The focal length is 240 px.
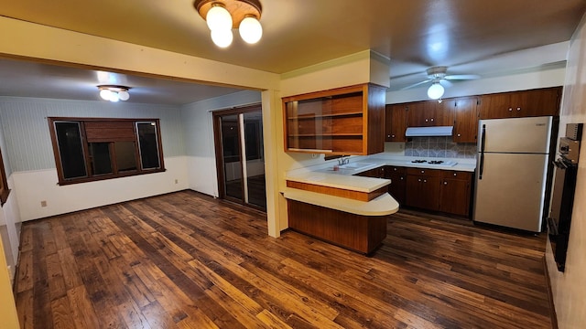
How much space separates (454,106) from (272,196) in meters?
3.46

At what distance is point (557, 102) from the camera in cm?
334

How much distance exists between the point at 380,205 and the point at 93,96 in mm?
5408

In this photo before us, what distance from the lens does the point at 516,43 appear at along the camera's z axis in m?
2.42

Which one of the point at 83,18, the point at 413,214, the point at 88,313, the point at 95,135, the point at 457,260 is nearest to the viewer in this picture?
the point at 83,18

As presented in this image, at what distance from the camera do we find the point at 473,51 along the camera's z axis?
2627 mm

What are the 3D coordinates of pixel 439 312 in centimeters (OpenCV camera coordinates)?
(123, 125, 205)

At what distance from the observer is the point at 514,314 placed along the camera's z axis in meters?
2.00

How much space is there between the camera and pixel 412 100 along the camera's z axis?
473 cm

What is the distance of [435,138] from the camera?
15.5 feet

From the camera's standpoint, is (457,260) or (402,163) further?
(402,163)

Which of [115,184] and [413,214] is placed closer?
[413,214]

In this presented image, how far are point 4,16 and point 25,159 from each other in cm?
431

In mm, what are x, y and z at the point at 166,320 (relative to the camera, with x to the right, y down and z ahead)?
(-1082, 1332, 2070)

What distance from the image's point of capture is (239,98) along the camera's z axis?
4.69 m

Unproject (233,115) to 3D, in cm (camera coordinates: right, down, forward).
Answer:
(-125, -102, 507)

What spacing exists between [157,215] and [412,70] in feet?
16.6

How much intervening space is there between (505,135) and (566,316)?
2.56m

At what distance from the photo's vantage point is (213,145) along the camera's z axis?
558cm

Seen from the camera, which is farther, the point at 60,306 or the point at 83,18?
the point at 60,306

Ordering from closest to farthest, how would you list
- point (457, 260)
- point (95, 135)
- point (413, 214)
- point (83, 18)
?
point (83, 18) < point (457, 260) < point (413, 214) < point (95, 135)

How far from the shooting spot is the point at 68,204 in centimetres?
492

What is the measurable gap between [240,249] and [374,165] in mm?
2832
